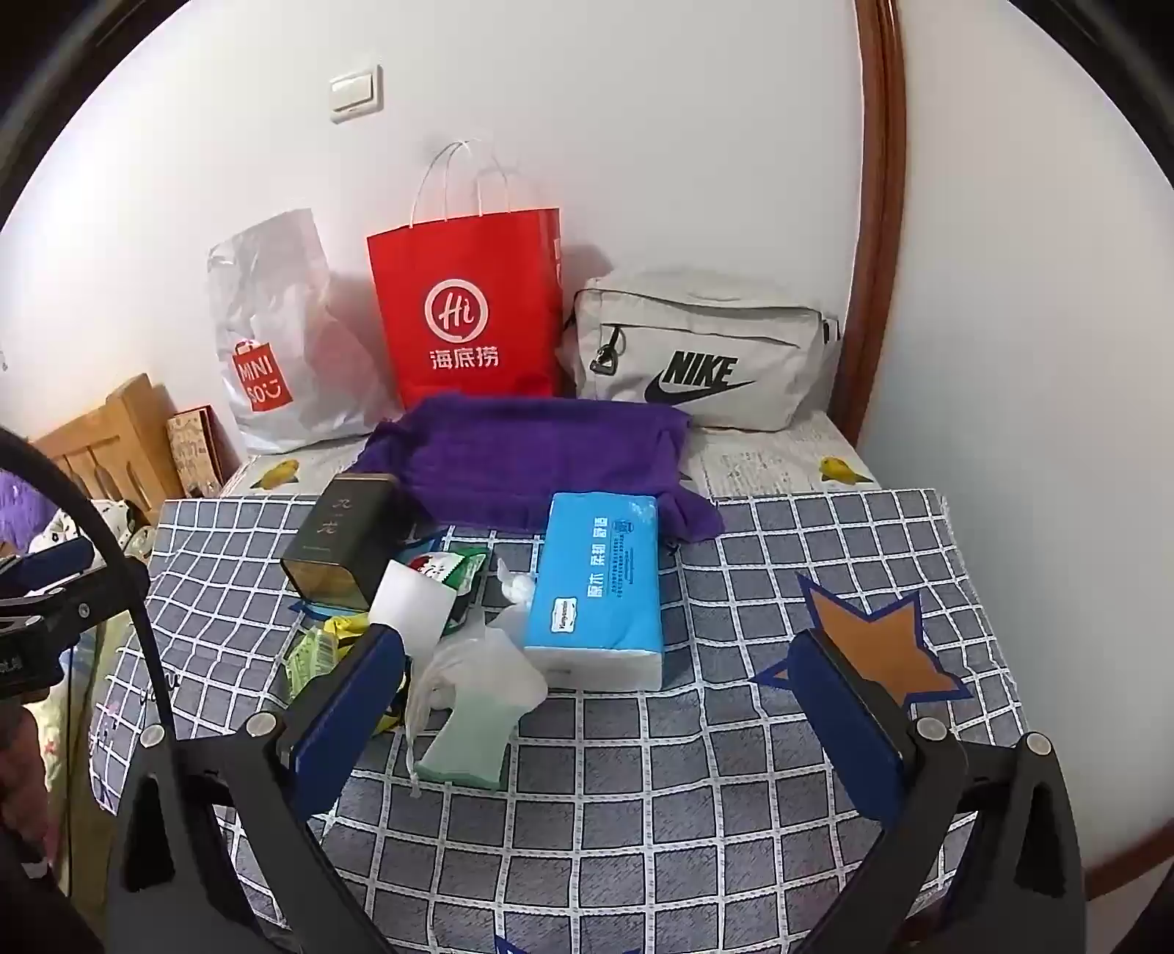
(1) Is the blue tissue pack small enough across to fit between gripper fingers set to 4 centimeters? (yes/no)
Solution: no
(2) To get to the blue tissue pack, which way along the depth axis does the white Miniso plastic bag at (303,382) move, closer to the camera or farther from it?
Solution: closer
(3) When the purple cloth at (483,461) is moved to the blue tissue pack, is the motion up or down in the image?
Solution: down
